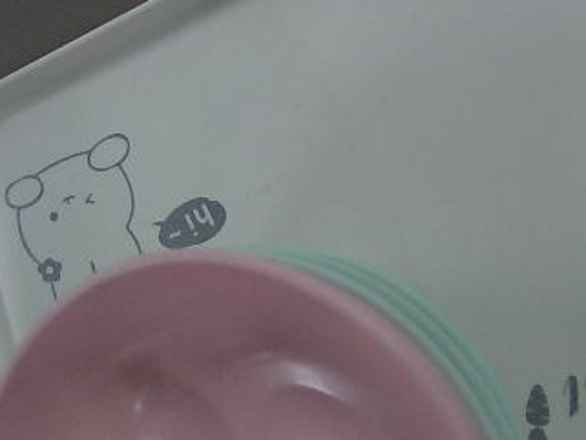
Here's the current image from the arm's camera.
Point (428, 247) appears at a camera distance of 27.6 cm.
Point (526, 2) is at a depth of 26.5 cm.
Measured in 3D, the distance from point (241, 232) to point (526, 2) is 12.3 cm.
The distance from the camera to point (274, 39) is 29.6 cm.
